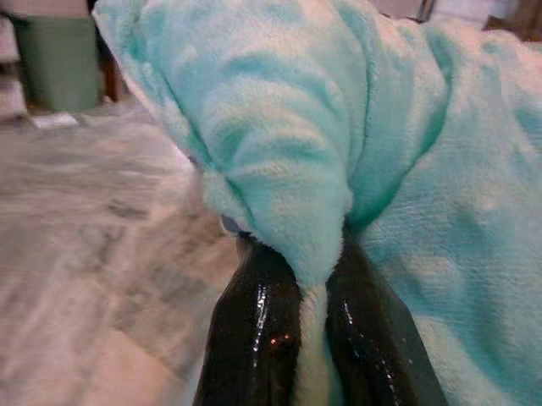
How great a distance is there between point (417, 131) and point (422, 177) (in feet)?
0.047

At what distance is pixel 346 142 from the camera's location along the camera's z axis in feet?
0.268

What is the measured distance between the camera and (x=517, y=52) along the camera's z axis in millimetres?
113

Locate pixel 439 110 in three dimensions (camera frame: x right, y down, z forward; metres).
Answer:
(0.050, -0.028, 0.101)

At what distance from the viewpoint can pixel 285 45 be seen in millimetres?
80

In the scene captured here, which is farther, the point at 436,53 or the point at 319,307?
the point at 436,53

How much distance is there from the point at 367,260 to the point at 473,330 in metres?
0.035

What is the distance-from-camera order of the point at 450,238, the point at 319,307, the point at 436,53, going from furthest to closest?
the point at 436,53 > the point at 450,238 > the point at 319,307

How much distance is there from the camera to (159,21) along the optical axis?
9.7 cm

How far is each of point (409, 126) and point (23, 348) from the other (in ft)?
3.876

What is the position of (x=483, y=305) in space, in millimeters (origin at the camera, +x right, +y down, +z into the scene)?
(50, 24, 80)

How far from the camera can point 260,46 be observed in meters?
0.079

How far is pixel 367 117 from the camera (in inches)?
3.71

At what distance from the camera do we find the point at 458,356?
0.256 feet

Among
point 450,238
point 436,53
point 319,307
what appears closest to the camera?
point 319,307

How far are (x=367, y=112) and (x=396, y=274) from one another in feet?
0.146

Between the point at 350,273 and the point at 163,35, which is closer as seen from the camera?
the point at 350,273

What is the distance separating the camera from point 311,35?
8.4 centimetres

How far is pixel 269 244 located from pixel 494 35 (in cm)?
11.3

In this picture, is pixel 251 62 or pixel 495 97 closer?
pixel 251 62

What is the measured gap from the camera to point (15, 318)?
3.257 feet

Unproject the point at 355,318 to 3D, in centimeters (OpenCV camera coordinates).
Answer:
(1.5, 2.0, 6.1)
